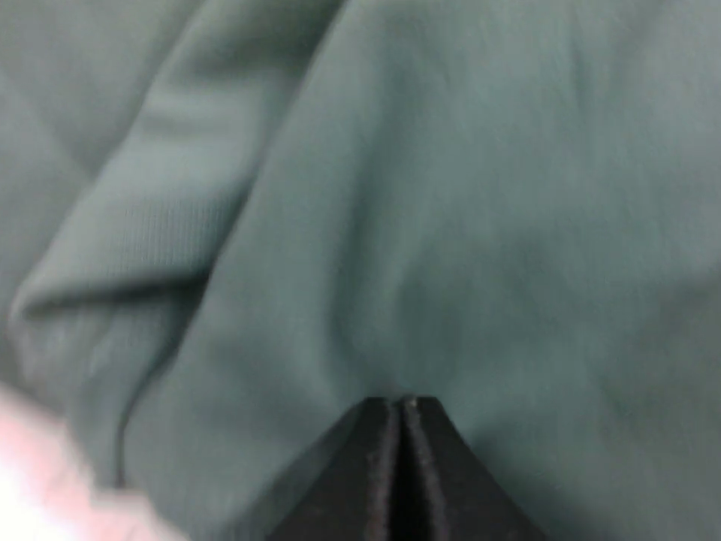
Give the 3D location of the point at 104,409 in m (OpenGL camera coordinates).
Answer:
(-0.044, -0.024, -0.119)

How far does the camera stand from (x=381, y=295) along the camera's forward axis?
0.375 feet

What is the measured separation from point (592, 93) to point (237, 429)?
0.08 meters

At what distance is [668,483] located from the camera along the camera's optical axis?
11.6 cm

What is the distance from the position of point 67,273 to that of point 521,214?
75 millimetres

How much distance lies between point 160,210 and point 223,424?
0.04 metres

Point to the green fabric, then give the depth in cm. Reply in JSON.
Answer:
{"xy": [502, 187], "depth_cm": 11.3}

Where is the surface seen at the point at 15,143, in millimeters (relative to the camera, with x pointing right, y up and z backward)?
(-58, 21, -118)

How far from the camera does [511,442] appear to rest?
0.12 metres

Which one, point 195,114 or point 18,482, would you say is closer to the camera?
point 195,114

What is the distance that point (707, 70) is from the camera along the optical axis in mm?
113

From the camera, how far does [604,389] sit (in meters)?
0.12

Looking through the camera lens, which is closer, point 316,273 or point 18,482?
point 316,273

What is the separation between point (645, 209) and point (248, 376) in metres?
0.07

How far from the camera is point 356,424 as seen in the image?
0.340 ft

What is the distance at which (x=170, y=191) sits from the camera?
0.11 meters

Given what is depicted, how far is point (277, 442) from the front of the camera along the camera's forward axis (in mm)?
117
